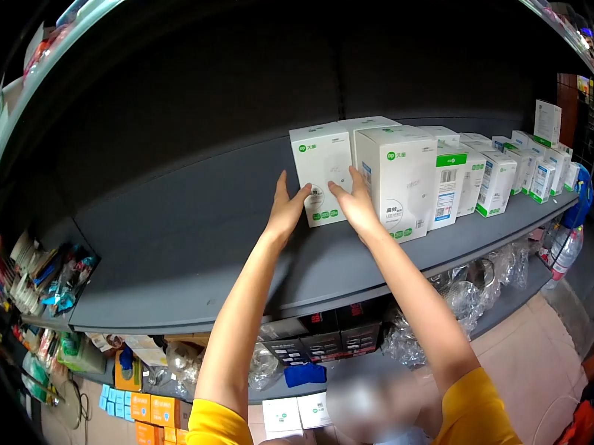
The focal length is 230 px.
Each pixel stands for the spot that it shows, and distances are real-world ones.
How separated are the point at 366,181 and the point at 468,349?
30.1cm

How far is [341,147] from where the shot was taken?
15.58 inches

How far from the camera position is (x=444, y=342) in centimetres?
18.6

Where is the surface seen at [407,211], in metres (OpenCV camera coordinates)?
(0.184, -0.019, 0.351)

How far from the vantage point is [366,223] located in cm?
30.6

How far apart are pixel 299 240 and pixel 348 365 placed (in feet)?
1.41

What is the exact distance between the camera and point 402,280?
257 mm

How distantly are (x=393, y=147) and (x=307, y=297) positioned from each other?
0.26m

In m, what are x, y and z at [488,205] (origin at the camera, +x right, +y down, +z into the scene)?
(0.418, -0.038, 0.373)

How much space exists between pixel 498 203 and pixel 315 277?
1.446ft

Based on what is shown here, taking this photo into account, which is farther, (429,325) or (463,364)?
(429,325)

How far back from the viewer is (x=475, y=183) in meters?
0.36

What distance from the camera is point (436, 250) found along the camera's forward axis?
0.36 m

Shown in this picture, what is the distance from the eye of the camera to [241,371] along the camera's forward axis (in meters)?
0.21

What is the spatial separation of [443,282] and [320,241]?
0.40 metres

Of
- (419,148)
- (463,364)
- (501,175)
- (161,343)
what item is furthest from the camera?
(161,343)

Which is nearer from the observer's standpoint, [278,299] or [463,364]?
[463,364]

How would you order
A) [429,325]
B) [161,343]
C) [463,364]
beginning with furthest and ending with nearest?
[161,343] > [429,325] > [463,364]

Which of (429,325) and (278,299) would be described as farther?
(278,299)

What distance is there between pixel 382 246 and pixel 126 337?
34.13 inches

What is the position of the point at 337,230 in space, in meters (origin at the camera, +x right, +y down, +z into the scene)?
(0.081, 0.017, 0.455)

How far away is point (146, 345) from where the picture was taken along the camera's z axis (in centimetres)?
57.4

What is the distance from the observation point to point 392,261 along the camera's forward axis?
27.1cm
